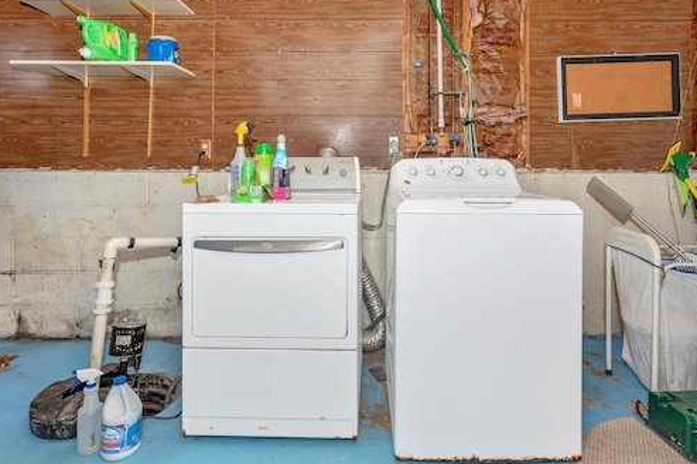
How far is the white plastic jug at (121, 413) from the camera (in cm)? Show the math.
Endpoints: (122, 374), (120, 460)
True size ~ 33.9 cm
Size in pixels = sqrt((122 - 120)**2 + (460 - 374)**2) = 86 px
Focal length ~ 440 px
Distance = focal length * true size / size in pixels = 440 * 33.9 / 86 = 173.4 cm
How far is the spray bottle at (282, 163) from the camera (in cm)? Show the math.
Endpoints: (281, 134), (281, 200)
True size ~ 30.3 cm
Size in pixels = 200 - 134 = 66 px
Distance = focal length * true size / size in pixels = 440 * 30.3 / 66 = 202.0 cm
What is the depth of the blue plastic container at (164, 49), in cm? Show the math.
Endpoints: (145, 49), (179, 49)
True size ~ 19.0 cm
Size in pixels = 179 - 145 = 34 px
Distance = focal length * true size / size in pixels = 440 * 19.0 / 34 = 245.9 cm
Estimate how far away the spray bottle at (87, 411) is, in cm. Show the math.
Endpoints: (89, 368), (89, 455)
True size ~ 35.0 cm
Size in pixels = 455 - 368 = 87 px
Distance = focal length * true size / size in pixels = 440 * 35.0 / 87 = 177.0 cm
